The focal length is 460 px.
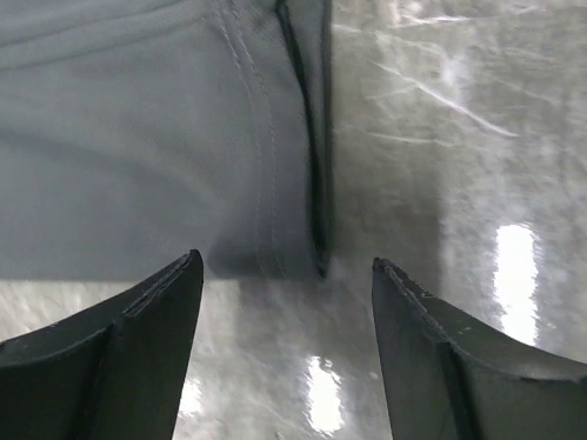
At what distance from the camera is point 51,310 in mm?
201

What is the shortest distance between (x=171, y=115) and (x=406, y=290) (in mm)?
119

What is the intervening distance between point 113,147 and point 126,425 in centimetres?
12.7

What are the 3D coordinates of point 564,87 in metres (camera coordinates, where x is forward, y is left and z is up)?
(0.148, -0.089, 0.044)

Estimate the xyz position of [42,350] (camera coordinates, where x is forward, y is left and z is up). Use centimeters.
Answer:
(7.5, 4.1, -2.1)

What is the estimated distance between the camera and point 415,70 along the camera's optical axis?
159mm

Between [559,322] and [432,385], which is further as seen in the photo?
[559,322]

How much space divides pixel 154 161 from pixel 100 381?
0.395 feet

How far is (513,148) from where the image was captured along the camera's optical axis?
0.153 metres

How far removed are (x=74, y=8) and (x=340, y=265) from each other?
0.146 metres

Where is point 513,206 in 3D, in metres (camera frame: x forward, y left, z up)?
(0.153, -0.075, 0.005)

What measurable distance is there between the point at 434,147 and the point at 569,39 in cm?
5.5

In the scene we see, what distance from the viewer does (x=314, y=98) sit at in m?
0.165

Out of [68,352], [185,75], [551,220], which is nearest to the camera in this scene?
[68,352]

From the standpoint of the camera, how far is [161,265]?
18.7cm

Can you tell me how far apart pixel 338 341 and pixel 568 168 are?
9.9cm

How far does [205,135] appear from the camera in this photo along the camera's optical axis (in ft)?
0.587

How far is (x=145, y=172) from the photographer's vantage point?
18.6 cm

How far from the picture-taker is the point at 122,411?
0.088 metres

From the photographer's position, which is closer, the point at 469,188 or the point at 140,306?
the point at 140,306

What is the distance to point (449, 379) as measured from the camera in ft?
0.230

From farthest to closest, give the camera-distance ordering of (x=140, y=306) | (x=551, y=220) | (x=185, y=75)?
(x=185, y=75)
(x=551, y=220)
(x=140, y=306)

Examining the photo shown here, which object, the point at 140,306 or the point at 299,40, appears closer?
the point at 140,306
